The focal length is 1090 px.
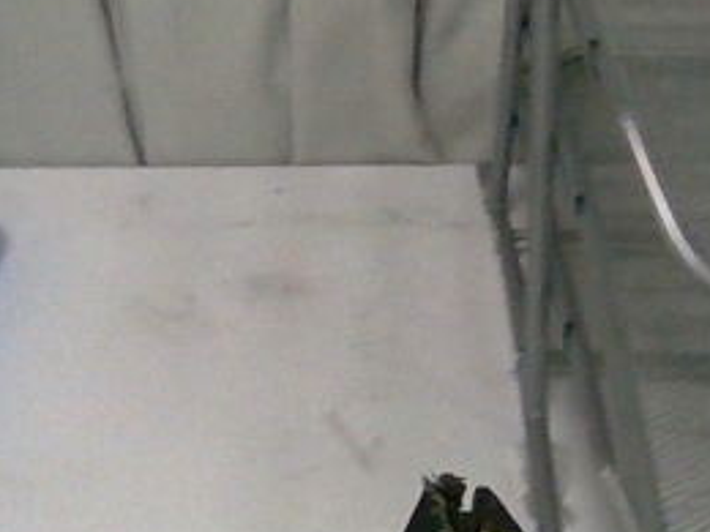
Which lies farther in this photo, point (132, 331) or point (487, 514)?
point (132, 331)

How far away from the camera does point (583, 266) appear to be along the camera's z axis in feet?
1.358

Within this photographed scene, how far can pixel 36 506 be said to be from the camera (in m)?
0.428

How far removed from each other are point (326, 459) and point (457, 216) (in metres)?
0.194

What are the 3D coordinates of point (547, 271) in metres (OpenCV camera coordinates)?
(0.074, 0.002, 0.420)

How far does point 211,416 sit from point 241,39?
0.703ft

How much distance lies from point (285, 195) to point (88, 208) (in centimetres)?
11.0

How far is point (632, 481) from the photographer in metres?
0.294

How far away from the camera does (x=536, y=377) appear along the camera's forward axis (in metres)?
0.439

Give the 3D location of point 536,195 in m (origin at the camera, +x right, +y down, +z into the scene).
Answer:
(0.067, -0.026, 0.406)

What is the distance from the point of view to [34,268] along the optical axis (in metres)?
0.558

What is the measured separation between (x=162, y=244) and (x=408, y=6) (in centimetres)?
17.8

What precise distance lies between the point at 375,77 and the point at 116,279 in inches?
6.84

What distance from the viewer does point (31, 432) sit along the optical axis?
1.513 ft

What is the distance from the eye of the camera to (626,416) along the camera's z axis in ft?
1.004

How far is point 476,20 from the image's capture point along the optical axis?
0.573 m

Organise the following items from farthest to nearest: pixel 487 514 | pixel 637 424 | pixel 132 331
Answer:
pixel 132 331 > pixel 637 424 > pixel 487 514

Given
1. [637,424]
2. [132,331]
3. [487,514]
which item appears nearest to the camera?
[487,514]

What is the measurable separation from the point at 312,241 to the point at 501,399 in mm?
151

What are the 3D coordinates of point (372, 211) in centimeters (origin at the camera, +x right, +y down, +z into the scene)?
(1.0, -3.0, 60.2)

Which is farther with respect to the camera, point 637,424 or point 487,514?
point 637,424

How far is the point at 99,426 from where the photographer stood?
1.524 ft
